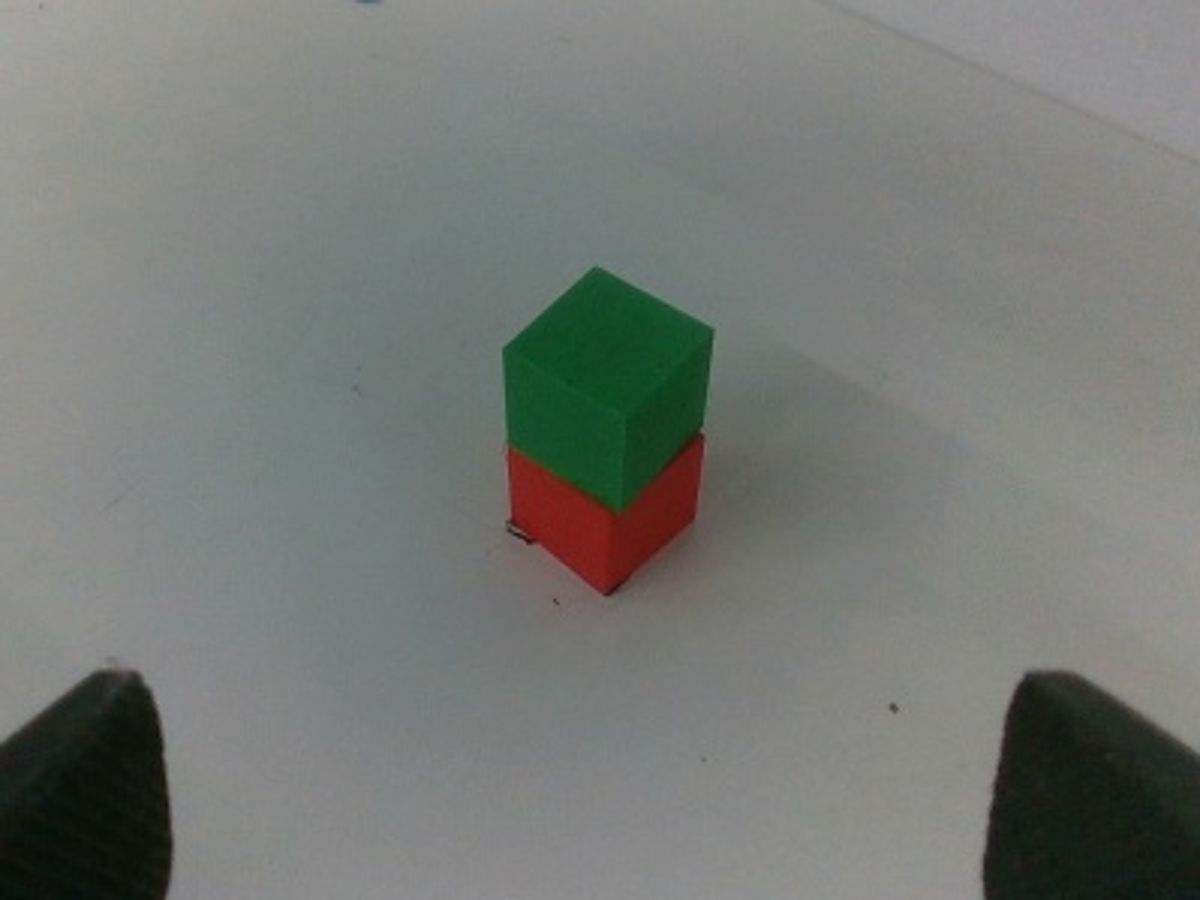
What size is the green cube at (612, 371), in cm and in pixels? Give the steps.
Actual span ≈ 6.7 cm
Endpoints: (551, 471), (657, 300)
Span in the image = √((657 − 551)² + (471 − 300)²) = 201 px
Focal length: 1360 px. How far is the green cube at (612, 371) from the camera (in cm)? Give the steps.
Depth = focal length × actual span ÷ span in the image = 1360 × 6.7 ÷ 201 = 45.3 cm
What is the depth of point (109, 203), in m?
0.63
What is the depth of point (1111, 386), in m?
0.55
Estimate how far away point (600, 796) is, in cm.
44.5
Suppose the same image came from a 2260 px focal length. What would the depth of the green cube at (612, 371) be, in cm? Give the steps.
Depth = focal length × actual span ÷ span in the image = 2260 × 6.7 ÷ 201 = 75.3 cm
